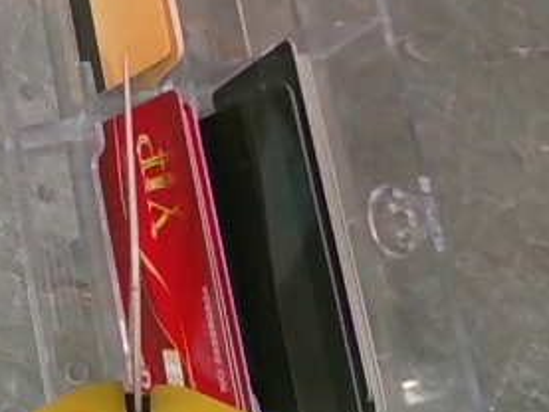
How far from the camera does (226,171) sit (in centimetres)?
21.0

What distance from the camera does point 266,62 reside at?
0.198 meters

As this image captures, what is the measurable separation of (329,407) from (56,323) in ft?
0.363

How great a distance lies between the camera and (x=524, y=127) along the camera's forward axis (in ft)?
1.015

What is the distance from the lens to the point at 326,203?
0.185m

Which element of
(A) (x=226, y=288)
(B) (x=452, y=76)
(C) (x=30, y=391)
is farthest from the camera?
(B) (x=452, y=76)

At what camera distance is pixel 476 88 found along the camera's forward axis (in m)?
0.306

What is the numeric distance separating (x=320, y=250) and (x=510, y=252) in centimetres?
13.7

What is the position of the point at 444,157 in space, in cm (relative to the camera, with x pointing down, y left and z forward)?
(-1.9, -6.2, 30.1)

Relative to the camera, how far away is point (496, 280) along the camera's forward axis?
301 millimetres

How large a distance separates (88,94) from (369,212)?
0.095m

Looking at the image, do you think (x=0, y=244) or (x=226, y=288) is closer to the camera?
(x=226, y=288)

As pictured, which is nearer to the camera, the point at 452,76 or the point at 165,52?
the point at 165,52

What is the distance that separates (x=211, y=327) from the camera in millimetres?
206

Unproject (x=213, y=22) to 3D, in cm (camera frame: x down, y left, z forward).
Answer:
(-6.8, 2.3, 28.2)

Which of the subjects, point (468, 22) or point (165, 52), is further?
point (468, 22)

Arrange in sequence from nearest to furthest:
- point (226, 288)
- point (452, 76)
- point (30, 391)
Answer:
point (226, 288) < point (30, 391) < point (452, 76)

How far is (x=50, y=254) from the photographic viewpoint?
0.858ft

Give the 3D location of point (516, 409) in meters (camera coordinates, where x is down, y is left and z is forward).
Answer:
(0.071, -0.084, 0.299)

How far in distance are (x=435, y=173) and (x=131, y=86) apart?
128mm

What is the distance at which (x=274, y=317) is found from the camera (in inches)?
7.93

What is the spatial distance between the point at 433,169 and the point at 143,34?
0.133 m

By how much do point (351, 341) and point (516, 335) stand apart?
0.136 meters
